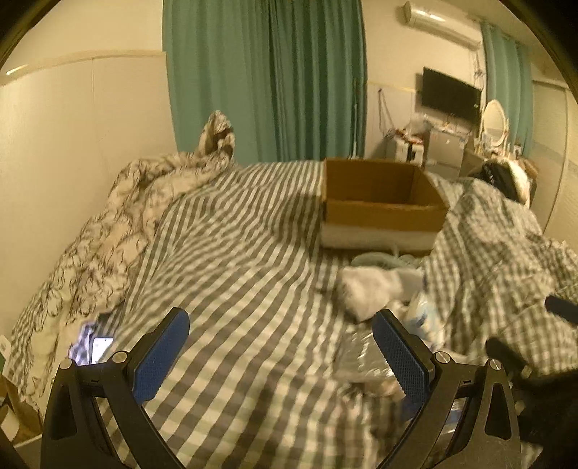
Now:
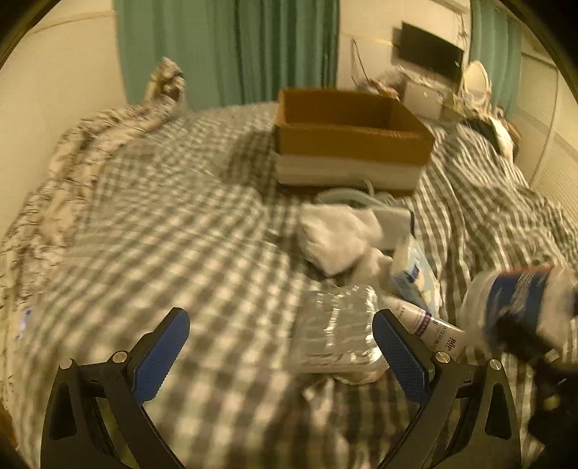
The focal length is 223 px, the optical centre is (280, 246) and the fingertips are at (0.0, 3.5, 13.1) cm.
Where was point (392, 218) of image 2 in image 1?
[409, 277]
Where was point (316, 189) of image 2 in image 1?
[352, 252]
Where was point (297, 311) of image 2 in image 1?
[337, 345]
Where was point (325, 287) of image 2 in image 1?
[358, 329]
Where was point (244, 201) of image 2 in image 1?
[297, 260]
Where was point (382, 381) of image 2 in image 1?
[396, 395]
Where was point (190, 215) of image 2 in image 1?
[256, 270]
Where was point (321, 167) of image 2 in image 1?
[357, 235]
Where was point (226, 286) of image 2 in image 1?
[291, 325]
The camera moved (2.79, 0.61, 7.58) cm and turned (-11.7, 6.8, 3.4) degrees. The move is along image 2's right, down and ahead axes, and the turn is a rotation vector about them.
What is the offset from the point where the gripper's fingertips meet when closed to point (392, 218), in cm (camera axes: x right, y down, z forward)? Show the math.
In image 1: (409, 277)
Lens distortion: too large to triangulate
Depth by eye ≈ 21.1 cm
Right of the camera ≈ 11.8 cm
Down from the camera ≈ -3.0 cm
From the fingertips = (right, down, depth) - fingertips = (11.8, -3.0, 21.1) - (0.0, 3.5, 13.1) = (11.8, -6.5, 8.0) cm
Between the fingers? no
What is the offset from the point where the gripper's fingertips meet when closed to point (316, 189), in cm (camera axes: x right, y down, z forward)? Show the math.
In image 1: (352, 252)
Lens distortion: too large to triangulate
Depth by eye ≈ 30.1 cm
Right of the camera ≈ 5.0 cm
Down from the camera ≈ -7.9 cm
From the fingertips = (right, down, depth) - fingertips = (5.0, -7.9, 30.1) - (0.0, 3.5, 13.1) = (5.0, -11.4, 17.0) cm
Between the fingers? no
